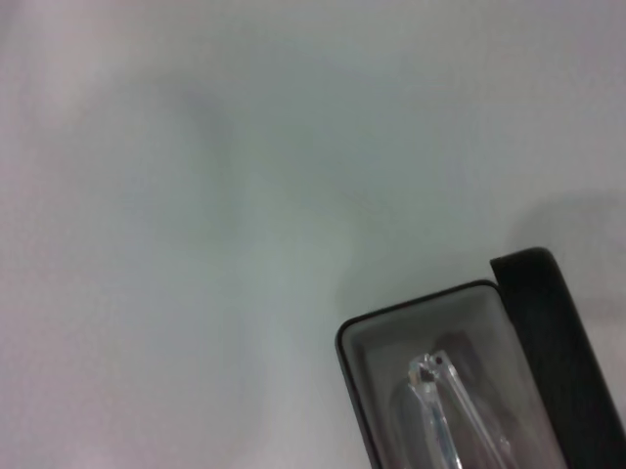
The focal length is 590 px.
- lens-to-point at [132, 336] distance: 25.1 centimeters
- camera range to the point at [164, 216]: 26.0 centimeters
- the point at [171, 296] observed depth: 25.3 centimeters
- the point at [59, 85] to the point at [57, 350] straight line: 12.1 centimeters
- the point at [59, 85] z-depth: 27.6 centimeters
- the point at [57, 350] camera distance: 25.3 centimeters
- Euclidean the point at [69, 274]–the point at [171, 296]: 4.6 centimeters
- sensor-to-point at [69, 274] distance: 25.8 centimeters
